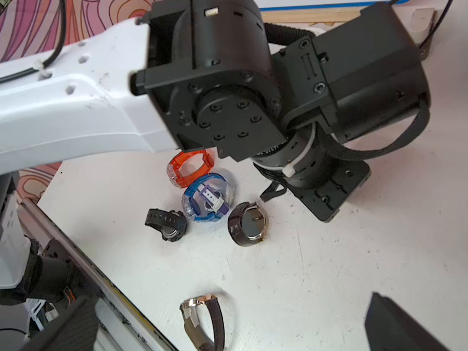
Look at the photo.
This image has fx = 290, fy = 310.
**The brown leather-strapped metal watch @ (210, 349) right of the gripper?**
no

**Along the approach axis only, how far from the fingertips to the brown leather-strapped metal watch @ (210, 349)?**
Close to 14.9 cm.

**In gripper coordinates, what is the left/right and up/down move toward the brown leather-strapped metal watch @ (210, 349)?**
It's 3.4 cm left and 27.1 cm down in the gripper's frame.

